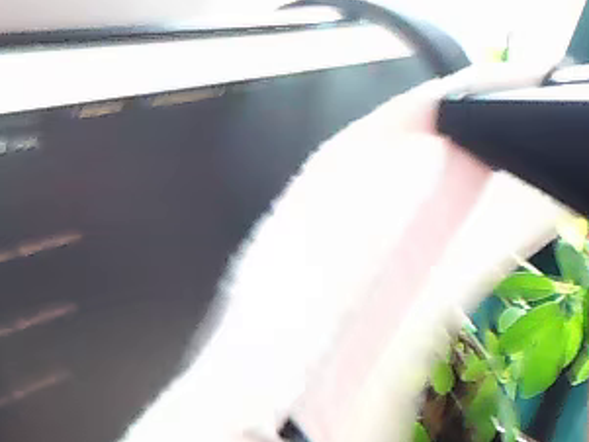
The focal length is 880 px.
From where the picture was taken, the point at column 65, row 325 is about 37.0 centimetres away.
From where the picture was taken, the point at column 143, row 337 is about 41.0 centimetres away.
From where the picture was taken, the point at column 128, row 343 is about 40.3 centimetres away.
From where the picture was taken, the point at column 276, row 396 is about 12.3 centimetres away.
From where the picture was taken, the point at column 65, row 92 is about 34.3 centimetres away.
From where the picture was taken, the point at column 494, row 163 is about 23.5 centimetres away.
